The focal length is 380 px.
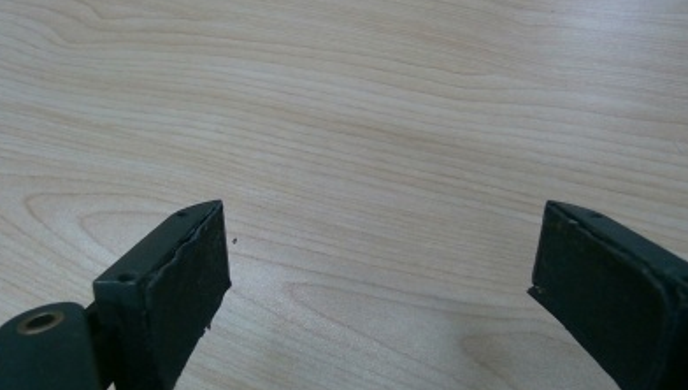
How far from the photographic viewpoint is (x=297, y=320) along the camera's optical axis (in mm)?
122

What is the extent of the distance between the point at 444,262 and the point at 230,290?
2.88 inches

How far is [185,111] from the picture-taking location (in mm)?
176

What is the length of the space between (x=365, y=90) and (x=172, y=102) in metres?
0.09

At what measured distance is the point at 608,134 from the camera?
160mm

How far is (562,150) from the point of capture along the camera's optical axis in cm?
15.6

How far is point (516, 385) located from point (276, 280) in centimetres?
8.0

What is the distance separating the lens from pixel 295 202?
146 mm

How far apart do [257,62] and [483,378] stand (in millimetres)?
170

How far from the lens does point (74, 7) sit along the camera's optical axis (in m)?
0.23

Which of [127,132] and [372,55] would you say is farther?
[372,55]

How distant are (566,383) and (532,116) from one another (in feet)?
0.35

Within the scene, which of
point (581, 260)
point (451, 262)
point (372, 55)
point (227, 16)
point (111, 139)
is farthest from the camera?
point (227, 16)

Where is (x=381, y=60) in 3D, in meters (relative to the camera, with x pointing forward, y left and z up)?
(0.191, -0.019, 0.067)

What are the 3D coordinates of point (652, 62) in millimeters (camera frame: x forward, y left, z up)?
(184, -151, 65)

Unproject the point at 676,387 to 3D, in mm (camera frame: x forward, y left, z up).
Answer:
(60, -53, -31)

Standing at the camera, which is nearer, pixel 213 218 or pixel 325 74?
pixel 213 218

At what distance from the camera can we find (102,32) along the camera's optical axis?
0.21 metres

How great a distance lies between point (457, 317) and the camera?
0.12 m

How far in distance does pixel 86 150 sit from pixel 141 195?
0.130ft

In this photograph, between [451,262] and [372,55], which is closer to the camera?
[451,262]

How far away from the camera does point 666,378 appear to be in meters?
0.06

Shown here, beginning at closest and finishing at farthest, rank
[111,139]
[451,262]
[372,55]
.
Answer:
[451,262], [111,139], [372,55]
